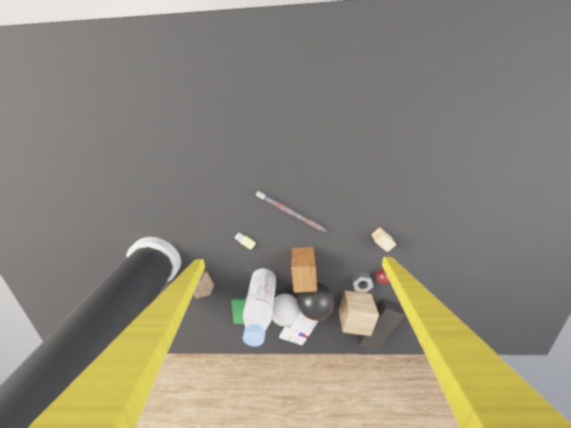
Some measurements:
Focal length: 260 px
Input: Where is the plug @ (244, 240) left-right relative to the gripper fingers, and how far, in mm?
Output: Left 78 mm
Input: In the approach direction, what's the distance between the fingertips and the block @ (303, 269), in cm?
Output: 25.2 cm
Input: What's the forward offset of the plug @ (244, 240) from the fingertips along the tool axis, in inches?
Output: 12.0 in
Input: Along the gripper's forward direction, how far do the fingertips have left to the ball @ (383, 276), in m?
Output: 0.281 m
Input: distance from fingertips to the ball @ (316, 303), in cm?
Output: 37.0 cm
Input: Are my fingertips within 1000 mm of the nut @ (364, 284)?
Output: Yes
